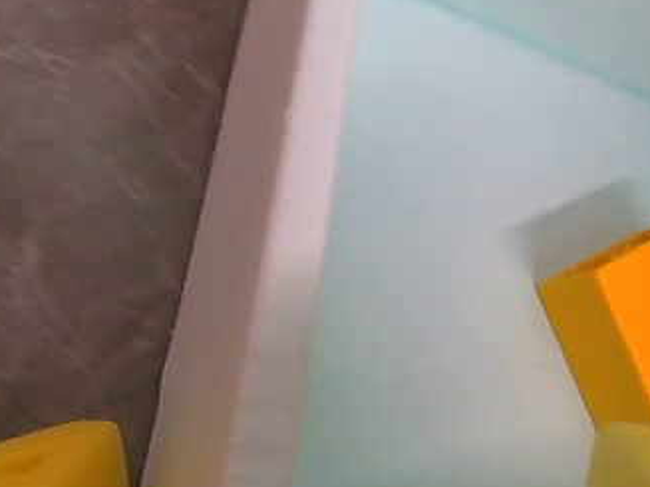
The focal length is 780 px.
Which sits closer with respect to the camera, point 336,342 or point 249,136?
point 249,136

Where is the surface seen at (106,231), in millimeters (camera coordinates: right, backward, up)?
(-31, -113, 2)

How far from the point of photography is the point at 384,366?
0.127 meters

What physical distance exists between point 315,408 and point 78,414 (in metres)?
0.034

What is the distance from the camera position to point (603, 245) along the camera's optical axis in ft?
0.499

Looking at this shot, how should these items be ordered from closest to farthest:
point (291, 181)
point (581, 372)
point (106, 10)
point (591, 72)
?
point (291, 181)
point (106, 10)
point (581, 372)
point (591, 72)

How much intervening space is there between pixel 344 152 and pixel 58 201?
0.047m

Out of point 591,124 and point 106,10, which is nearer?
point 106,10

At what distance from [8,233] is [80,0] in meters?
0.038

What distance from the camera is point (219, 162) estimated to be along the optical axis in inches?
4.57

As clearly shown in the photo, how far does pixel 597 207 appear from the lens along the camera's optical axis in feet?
0.504

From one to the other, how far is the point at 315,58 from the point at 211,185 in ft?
0.123

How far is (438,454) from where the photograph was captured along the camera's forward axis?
128mm

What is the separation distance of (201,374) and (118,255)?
31mm

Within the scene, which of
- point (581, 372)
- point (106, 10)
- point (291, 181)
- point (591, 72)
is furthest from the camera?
point (591, 72)

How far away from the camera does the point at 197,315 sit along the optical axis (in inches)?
3.98

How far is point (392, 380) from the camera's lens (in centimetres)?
12.7

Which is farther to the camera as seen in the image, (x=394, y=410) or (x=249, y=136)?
(x=394, y=410)

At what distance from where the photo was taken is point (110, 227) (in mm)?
114

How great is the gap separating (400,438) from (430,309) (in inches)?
0.85

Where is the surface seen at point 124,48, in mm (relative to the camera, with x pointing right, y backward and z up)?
(-31, -120, 30)

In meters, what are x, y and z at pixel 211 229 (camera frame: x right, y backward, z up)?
(-0.015, -0.107, 0.002)

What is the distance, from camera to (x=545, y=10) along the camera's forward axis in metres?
0.147
